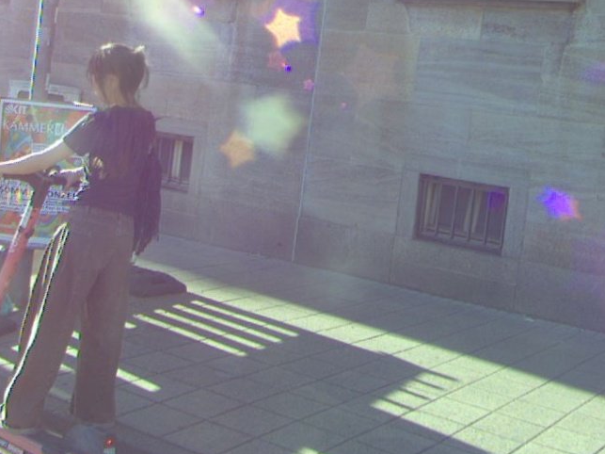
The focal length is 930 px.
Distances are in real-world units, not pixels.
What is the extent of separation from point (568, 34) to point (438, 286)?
2.21 m

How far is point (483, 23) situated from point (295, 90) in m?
1.91

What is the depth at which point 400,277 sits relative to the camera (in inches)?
308

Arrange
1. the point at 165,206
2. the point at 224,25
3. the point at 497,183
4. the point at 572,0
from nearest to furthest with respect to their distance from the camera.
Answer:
the point at 165,206 < the point at 572,0 < the point at 497,183 < the point at 224,25

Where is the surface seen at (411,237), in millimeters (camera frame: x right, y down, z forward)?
(925, 83, 7763)

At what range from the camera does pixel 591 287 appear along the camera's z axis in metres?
6.85

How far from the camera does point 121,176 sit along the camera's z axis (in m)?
3.95

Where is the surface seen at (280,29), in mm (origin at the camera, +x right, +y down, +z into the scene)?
(-196, -1760, 8538)

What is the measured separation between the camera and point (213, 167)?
29.7 feet

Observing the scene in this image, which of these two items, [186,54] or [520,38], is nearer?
[520,38]

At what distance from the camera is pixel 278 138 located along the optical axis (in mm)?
8554

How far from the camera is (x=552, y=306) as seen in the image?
7.03 metres

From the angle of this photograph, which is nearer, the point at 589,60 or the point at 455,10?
the point at 589,60

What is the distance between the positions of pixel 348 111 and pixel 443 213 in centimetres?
120

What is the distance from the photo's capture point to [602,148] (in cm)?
680

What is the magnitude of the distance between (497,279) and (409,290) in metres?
0.79

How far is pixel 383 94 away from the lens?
7.89 metres

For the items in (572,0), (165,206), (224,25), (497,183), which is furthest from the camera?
(224,25)

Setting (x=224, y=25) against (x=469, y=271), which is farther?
(x=224, y=25)

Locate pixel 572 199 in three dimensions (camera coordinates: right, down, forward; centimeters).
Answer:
(206, -20, 694)

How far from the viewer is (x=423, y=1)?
7.56 metres

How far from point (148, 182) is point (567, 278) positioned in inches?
157

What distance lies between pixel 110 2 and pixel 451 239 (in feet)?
15.1
